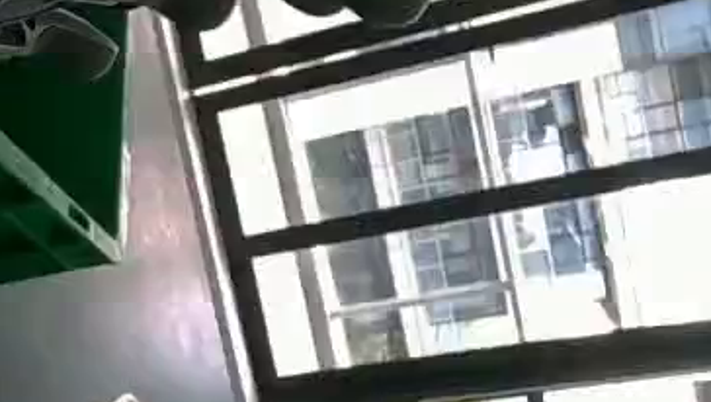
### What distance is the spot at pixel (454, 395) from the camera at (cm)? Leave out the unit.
257.6

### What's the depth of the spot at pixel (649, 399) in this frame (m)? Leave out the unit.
2.494

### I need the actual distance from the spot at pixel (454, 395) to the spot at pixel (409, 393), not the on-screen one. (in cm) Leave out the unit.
13.2

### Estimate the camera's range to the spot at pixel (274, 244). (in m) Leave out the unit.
2.698

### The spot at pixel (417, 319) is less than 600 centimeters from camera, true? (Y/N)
Y

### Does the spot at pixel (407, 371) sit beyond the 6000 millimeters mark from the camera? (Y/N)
N

